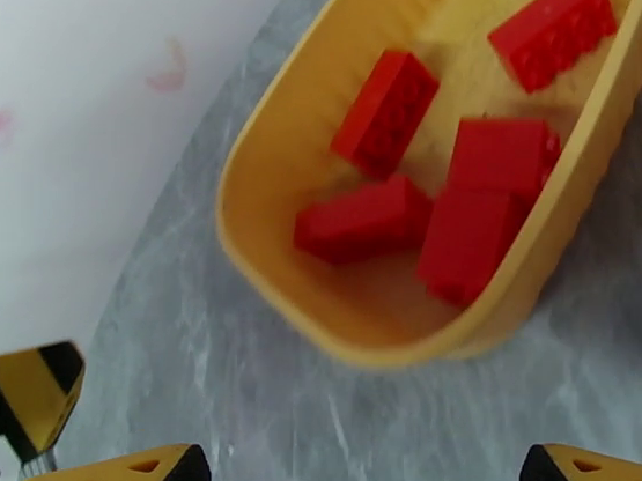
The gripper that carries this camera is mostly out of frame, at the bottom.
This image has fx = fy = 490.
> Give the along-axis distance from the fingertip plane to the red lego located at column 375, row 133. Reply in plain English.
Counting only the direction the gripper points, the red lego located at column 375, row 133 is ahead of the jaw tips by 0.181 m.
